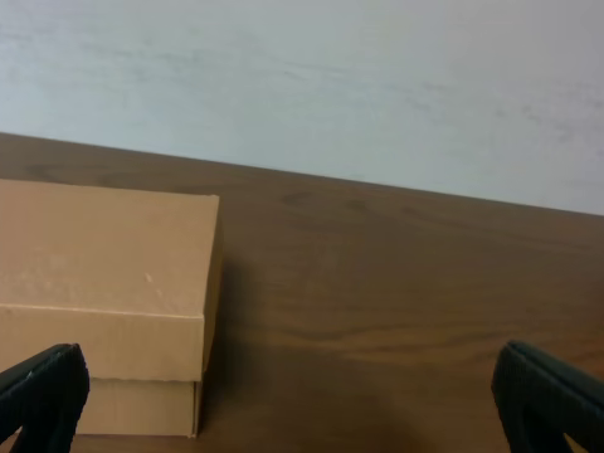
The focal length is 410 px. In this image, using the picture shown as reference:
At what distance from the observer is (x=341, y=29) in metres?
0.53

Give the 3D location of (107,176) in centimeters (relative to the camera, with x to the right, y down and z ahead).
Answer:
(-25.2, -6.5, 51.5)

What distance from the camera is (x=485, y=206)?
2.035 ft

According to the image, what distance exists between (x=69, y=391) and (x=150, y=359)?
0.12 meters

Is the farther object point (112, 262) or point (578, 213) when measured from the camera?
point (578, 213)

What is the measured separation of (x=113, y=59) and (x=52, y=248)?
16.80 inches

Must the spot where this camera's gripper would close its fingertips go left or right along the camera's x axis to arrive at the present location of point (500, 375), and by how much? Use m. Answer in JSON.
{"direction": "right", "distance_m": 0.051}

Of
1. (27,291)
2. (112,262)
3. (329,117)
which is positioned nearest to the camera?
(27,291)

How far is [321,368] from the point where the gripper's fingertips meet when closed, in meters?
0.23

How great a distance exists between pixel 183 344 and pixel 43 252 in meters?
0.09

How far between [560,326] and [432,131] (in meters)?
0.31

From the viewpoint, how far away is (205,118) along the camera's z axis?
1.929ft

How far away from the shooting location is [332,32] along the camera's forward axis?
528 mm

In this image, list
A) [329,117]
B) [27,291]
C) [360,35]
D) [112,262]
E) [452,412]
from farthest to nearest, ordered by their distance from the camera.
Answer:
[329,117], [360,35], [452,412], [112,262], [27,291]

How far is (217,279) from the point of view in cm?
26.2

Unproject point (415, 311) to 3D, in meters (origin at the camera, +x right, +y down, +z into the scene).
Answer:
(0.105, 0.079, 0.386)

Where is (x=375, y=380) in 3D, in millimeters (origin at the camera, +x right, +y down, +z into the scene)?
(55, 115, 308)

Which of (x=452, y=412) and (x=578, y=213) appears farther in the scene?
(x=578, y=213)

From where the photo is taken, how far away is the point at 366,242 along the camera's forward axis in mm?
478

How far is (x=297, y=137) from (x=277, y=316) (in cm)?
32.6

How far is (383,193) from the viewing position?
606 mm

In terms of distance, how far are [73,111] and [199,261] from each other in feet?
1.61

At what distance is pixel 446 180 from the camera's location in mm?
632

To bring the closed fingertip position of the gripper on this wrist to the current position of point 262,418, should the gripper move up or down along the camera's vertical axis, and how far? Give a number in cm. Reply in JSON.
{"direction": "down", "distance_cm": 9.1}

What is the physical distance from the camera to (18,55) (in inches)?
21.50

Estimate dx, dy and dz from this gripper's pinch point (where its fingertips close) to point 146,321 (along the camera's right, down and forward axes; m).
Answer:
(-0.068, 0.010, 0.093)

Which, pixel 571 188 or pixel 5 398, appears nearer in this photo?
pixel 5 398
